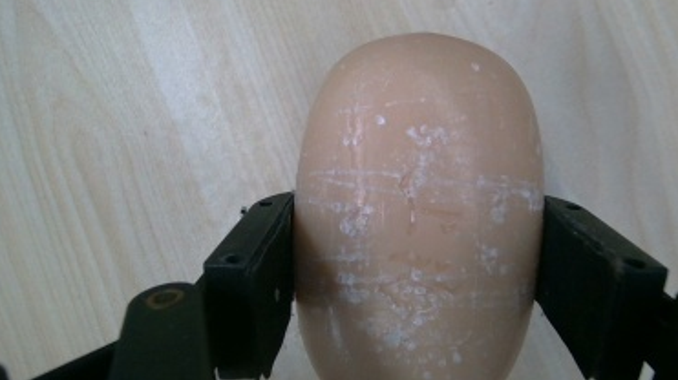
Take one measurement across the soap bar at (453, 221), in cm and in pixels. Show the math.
Real size: about 5.2 cm
Endpoints: (295, 217), (540, 224)
Size in the image = sqrt((540 - 295)^2 + (224 - 217)^2) = 245 px
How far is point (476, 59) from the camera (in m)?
0.082
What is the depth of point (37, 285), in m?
0.148
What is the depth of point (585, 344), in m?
0.073
